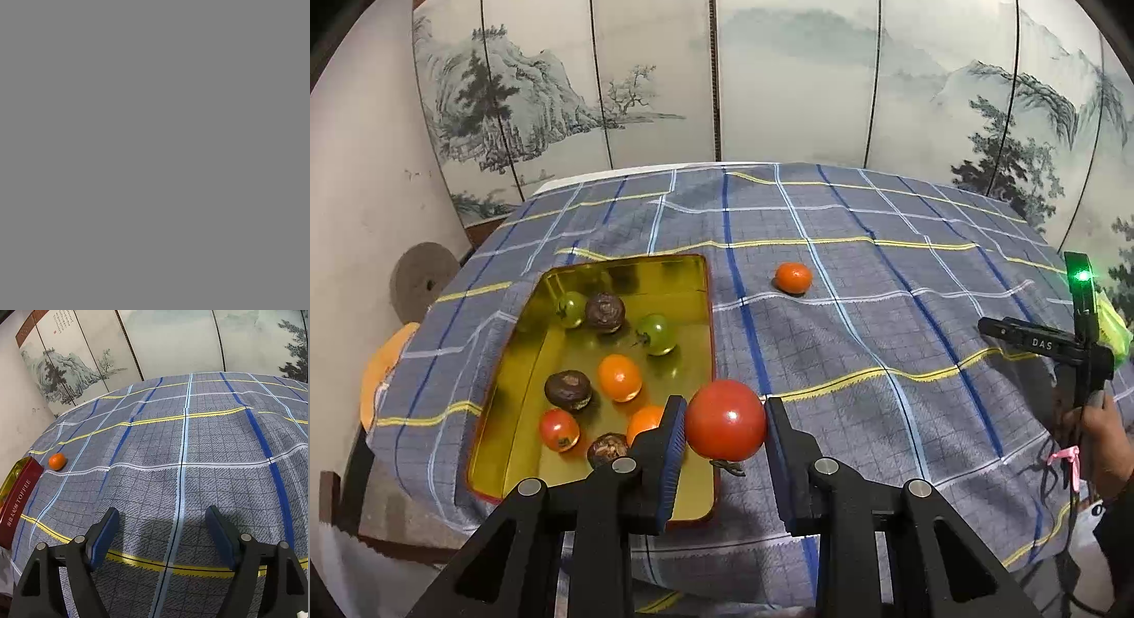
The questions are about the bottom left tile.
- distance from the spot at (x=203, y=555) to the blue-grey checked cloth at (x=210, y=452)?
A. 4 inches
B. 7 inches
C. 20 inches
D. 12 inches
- A
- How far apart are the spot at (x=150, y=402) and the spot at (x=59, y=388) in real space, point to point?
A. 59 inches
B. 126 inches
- A
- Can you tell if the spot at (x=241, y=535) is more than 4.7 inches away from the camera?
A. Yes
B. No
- B
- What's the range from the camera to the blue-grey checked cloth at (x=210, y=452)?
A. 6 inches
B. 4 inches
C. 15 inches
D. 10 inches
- A
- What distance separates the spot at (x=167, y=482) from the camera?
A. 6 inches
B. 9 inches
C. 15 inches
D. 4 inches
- A
